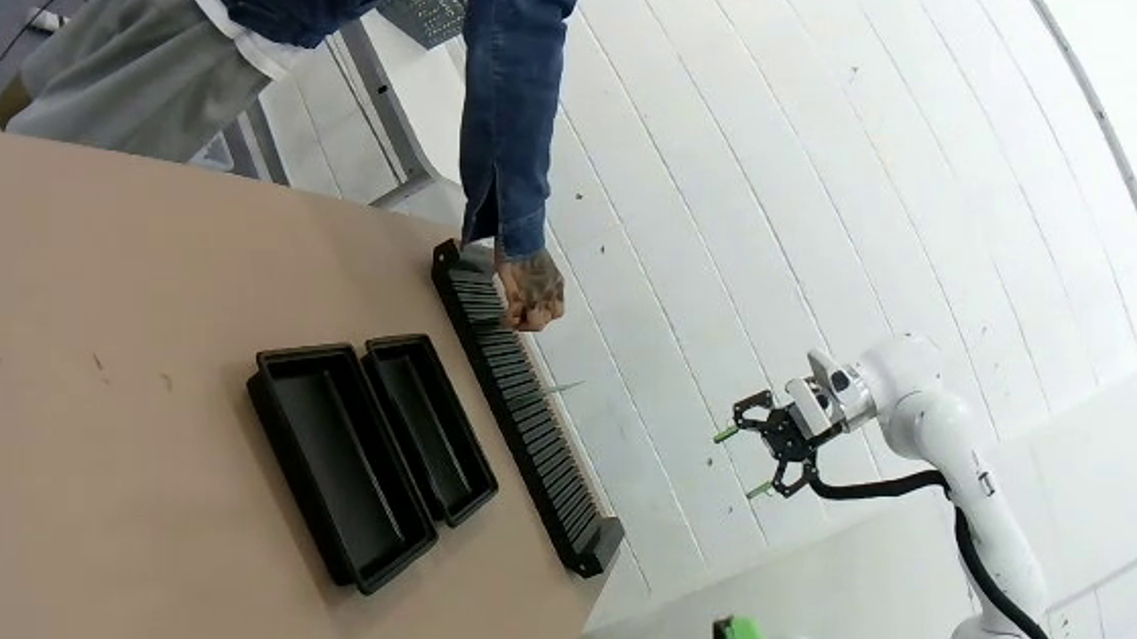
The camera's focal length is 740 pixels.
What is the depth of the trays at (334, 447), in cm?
57.3
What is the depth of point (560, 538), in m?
0.947
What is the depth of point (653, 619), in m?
2.151
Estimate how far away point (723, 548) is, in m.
2.090
